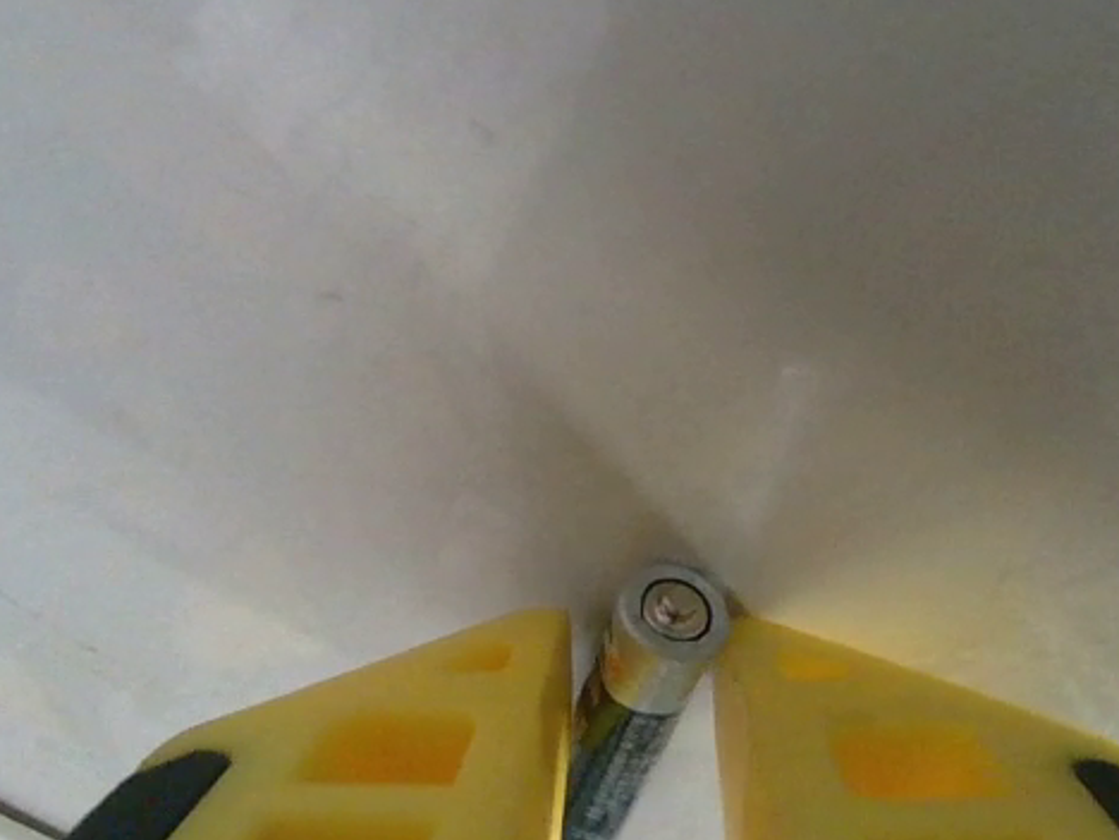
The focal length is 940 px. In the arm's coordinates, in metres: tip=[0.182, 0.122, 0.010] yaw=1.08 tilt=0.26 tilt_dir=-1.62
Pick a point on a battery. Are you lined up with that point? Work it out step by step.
Battery: at (634, 702)
Spot straight below the gripper: (647, 654)
Gap right in the picture ≈ 0.000 m
Gap up in the picture ≈ 0.004 m
Picture right, in the arm's axes = (cos(yaw), sin(yaw)) = (cos(1.08), sin(1.08)) = (0.471, 0.882)
Picture up, in the arm's axes = (-sin(yaw), cos(yaw)) = (-0.882, 0.471)
Move = gap right × picture right + gap up × picture up = 0.000 × (0.471, 0.882) + 0.004 × (-0.882, 0.471) = (-0.004, 0.002) m
Goal = tip + move = (0.182, 0.122) + (-0.004, 0.002) = (0.178, 0.124) m
Distance to move = √((-0.004)² + 0.002²) = 0.004 m
Lined up (within 0.02 m)? 0.004 < 0.02, so yes
